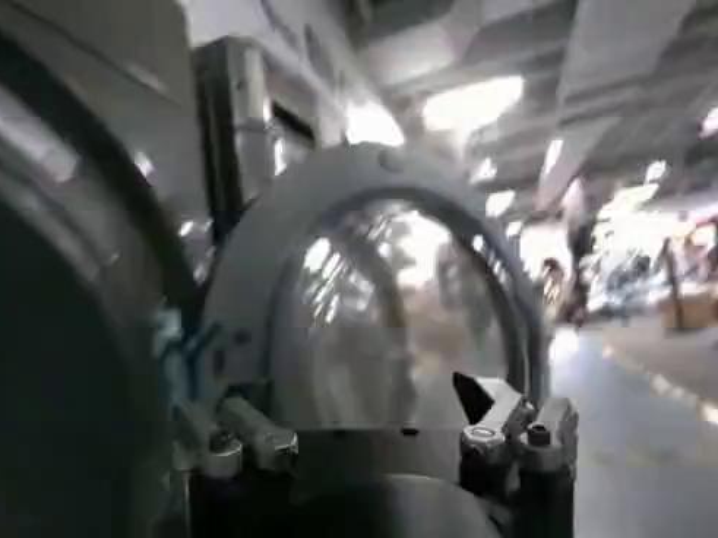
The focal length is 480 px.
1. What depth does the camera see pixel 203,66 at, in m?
roughly 0.589 meters
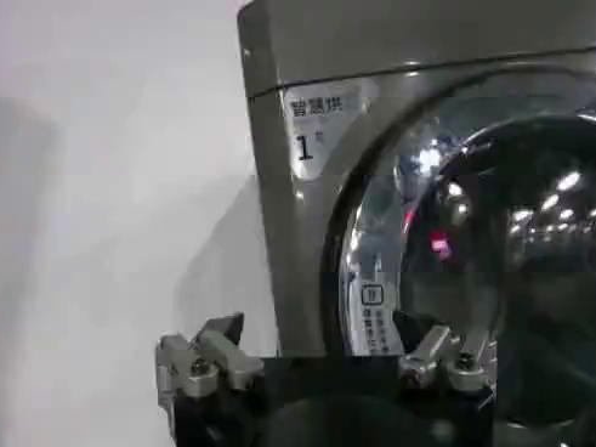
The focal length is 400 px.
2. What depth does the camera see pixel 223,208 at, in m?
roughly 1.223 meters
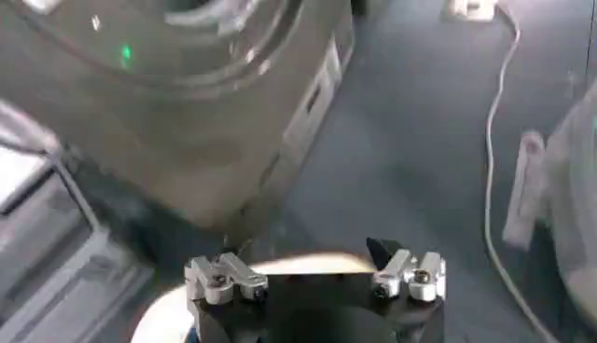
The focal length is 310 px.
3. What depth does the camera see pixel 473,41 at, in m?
roughly 0.763 meters
